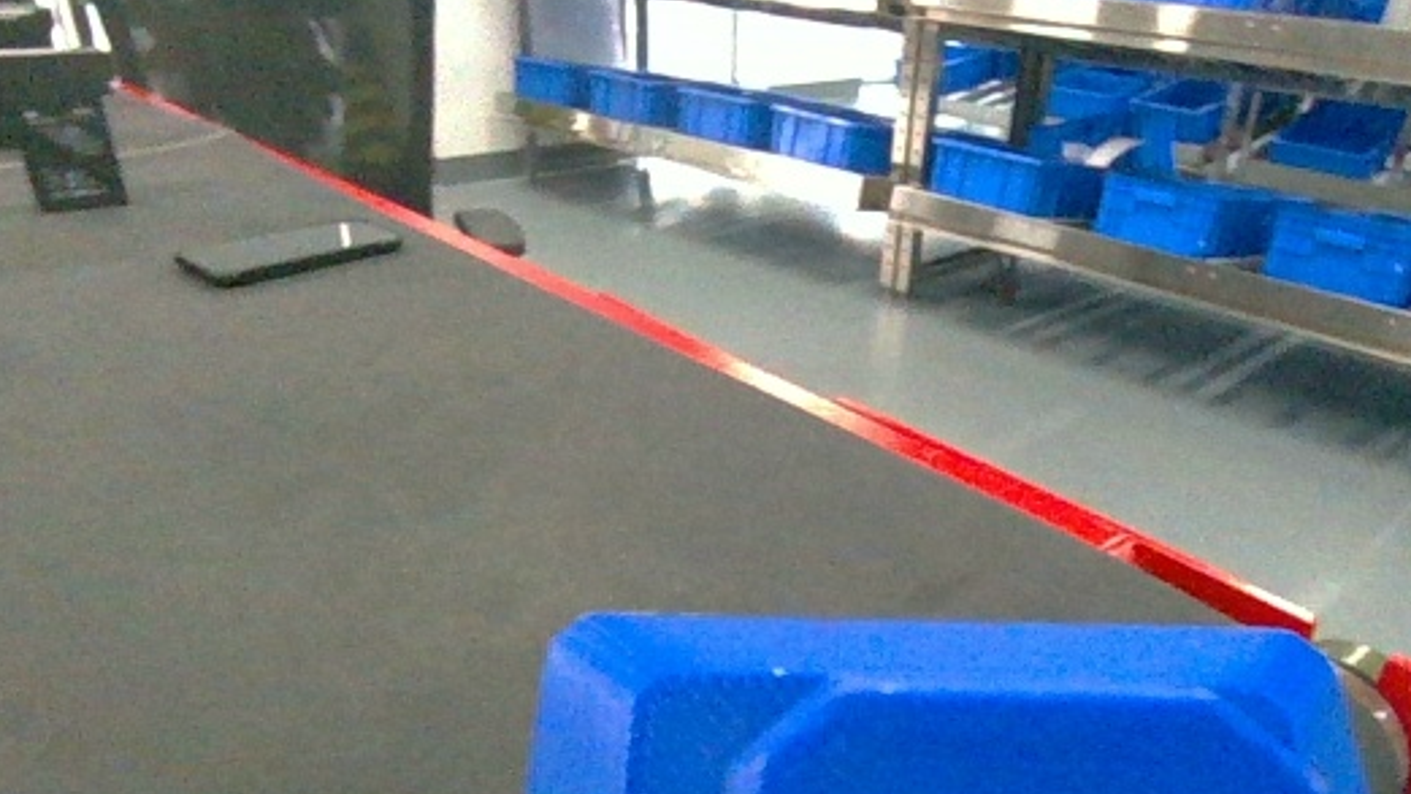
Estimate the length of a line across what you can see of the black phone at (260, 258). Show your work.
Actual size ~ 17.2 cm
Edge pixels: (187, 273), (394, 232)
Size in pixels = sqrt((394 - 187)**2 + (273 - 232)**2) = 211 px
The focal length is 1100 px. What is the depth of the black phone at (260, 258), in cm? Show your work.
Distance from the camera = focal length * actual size / size in pixels = 1100 * 17.2 / 211 = 89.7 cm
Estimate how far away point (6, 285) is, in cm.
83.1
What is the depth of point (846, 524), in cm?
57.3
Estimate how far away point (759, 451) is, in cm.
64.6
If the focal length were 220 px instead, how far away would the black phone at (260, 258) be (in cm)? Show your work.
Distance from the camera = focal length * actual size / size in pixels = 220 * 17.2 / 211 = 17.9 cm
